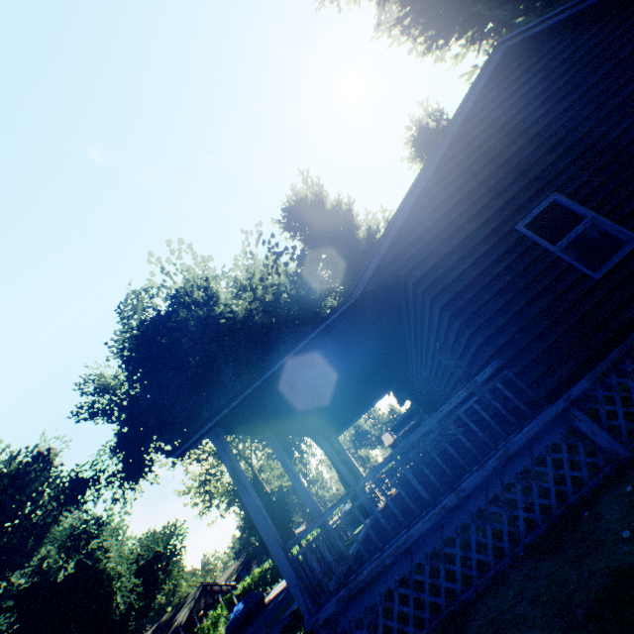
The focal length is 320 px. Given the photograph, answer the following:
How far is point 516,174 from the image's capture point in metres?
6.35

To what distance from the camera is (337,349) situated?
746 centimetres

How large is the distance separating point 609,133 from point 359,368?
7.64 metres

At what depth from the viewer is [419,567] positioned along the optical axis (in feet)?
23.1

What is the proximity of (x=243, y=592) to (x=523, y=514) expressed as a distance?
55.5 m

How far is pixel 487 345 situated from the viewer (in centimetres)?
542

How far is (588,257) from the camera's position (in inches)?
581

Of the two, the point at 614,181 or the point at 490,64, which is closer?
the point at 614,181

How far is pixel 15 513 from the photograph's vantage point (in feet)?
84.4

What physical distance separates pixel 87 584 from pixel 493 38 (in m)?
65.7

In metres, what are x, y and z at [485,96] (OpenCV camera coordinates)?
(3.85, -5.03, 7.23)

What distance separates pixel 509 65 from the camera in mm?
7344

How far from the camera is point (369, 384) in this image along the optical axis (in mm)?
12344

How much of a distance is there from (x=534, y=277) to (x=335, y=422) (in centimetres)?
988

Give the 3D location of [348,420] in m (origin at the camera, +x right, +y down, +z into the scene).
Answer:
(1.48, 4.90, 15.02)

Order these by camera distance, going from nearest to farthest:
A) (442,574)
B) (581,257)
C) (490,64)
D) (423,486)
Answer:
(442,574)
(490,64)
(423,486)
(581,257)

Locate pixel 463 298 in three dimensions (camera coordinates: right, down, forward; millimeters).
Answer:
(2677, -336, 5809)

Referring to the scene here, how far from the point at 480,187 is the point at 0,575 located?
4111cm

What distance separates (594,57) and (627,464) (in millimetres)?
8097

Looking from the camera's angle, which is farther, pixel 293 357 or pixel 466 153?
pixel 466 153

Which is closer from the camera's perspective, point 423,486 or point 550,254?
point 550,254

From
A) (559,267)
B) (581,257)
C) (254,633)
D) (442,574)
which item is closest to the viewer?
(442,574)

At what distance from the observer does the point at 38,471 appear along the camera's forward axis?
2611cm
